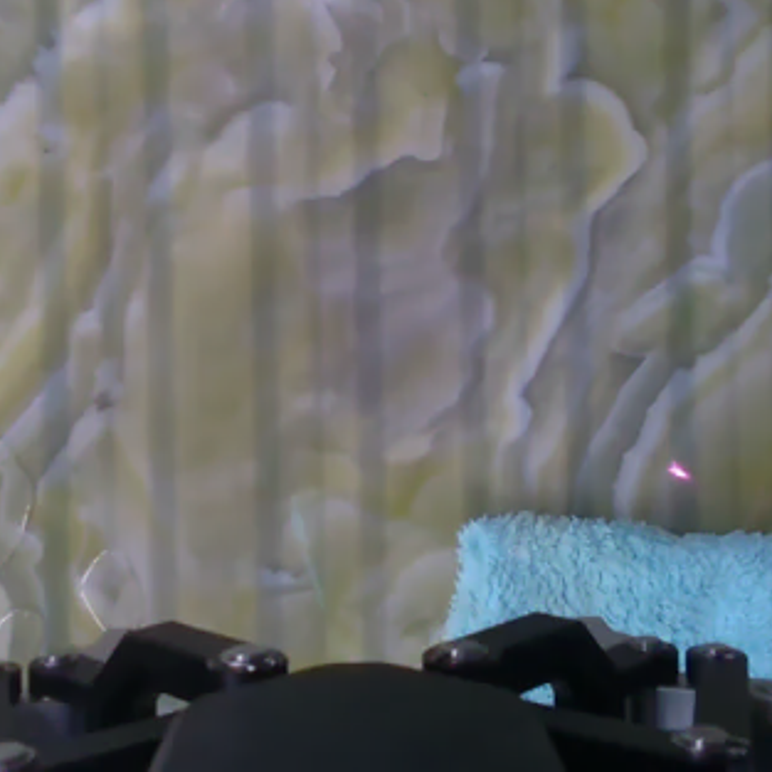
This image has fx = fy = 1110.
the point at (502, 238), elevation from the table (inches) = 0.0
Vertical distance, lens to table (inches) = 16.6
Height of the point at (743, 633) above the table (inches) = 0.8
